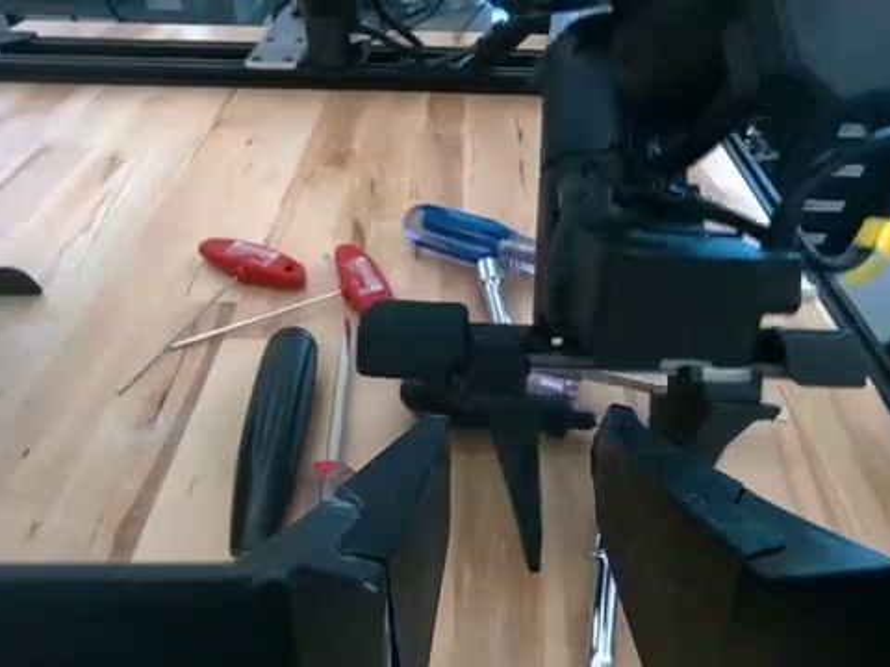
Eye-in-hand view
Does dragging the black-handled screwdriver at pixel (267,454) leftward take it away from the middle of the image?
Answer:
Yes.
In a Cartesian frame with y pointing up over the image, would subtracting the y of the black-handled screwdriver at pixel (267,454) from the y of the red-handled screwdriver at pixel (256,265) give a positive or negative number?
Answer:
Positive.
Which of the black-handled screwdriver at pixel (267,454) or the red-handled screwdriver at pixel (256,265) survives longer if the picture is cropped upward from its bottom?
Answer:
The red-handled screwdriver.
